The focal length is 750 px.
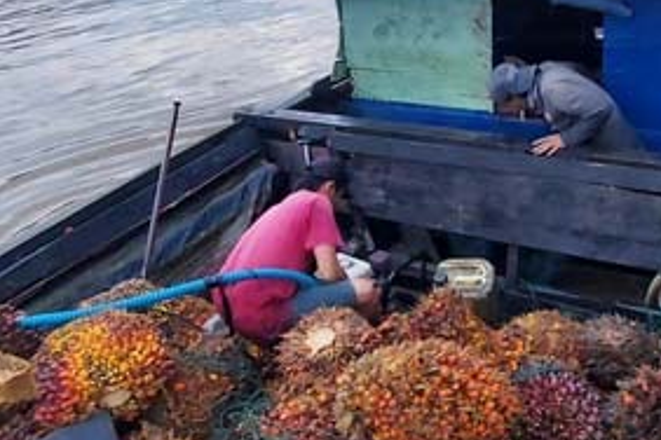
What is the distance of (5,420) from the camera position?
149 inches

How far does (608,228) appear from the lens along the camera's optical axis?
16.4 ft

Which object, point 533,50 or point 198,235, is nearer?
point 198,235

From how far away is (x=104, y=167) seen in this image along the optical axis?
11.4 m

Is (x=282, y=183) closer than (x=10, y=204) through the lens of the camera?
Yes

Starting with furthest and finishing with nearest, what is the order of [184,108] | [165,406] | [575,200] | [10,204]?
[184,108] > [10,204] > [575,200] > [165,406]

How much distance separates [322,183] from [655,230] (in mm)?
2627

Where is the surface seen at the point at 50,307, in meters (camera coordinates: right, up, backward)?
(-1.75, -0.59, -5.20)

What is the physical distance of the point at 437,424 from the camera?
2976mm

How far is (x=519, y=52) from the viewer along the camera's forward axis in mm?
7409

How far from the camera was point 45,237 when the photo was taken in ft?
17.8

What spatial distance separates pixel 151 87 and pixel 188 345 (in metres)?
10.5

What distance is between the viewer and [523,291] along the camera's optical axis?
5359 millimetres

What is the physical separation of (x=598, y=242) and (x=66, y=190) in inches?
315

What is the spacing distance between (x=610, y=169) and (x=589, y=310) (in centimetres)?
101

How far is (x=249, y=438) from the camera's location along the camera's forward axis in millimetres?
3394

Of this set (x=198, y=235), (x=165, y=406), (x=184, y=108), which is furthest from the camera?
(x=184, y=108)

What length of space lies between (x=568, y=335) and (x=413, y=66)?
11.1 feet

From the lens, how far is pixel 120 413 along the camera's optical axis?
3.81 meters

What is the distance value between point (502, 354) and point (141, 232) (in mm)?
3241

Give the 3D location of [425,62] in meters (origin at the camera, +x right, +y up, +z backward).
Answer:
(0.85, 1.35, -6.46)

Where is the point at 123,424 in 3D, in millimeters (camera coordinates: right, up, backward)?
(-1001, -1034, -3918)

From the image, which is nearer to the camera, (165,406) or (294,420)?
(294,420)
